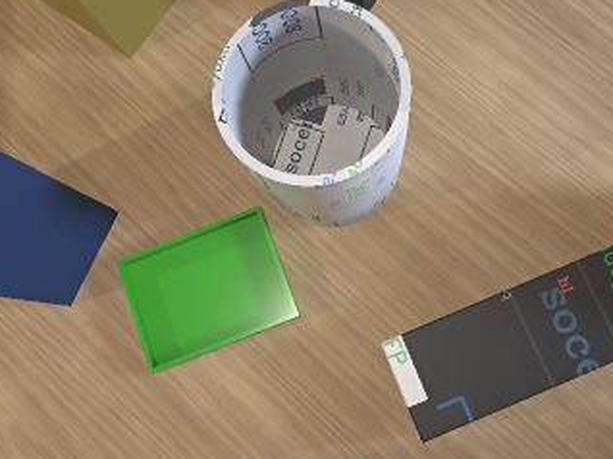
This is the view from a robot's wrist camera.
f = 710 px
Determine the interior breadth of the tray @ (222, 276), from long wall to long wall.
5.2 centimeters
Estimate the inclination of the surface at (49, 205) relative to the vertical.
0°
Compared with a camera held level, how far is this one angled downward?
79°
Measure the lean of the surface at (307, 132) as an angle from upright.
90°
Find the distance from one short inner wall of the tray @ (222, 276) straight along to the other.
7.1 centimeters
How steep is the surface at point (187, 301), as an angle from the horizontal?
0°
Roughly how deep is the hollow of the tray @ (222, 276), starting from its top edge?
0.8 centimeters
